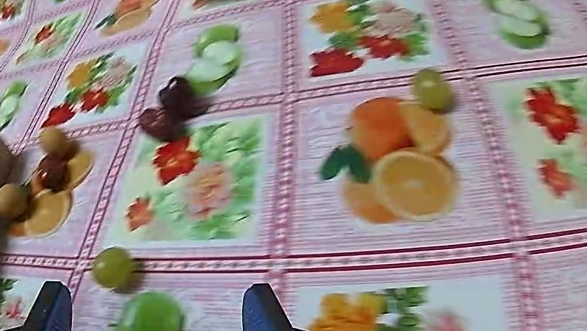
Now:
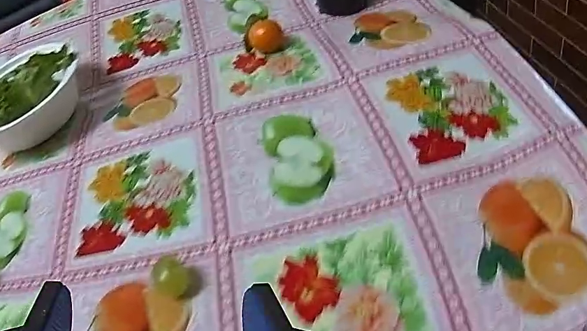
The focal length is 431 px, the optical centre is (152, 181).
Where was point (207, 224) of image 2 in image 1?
[448, 55]
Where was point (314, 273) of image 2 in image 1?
[555, 103]
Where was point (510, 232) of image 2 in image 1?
out of view
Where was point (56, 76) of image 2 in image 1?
out of view
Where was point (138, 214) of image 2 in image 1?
[372, 42]
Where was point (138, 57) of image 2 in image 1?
out of view
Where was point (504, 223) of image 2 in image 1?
out of view
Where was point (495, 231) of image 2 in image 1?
out of view
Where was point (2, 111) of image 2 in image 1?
out of view
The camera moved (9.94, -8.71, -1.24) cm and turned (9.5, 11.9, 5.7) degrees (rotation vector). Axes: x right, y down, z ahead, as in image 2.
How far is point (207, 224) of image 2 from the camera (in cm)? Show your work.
In image 1: (448, 55)
Lens distortion: too large to triangulate
Depth by eye ≈ 28.6 cm
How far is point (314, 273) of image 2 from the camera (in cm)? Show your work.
In image 1: (555, 103)
Lens distortion: too large to triangulate
Depth by eye ≈ 22.8 cm
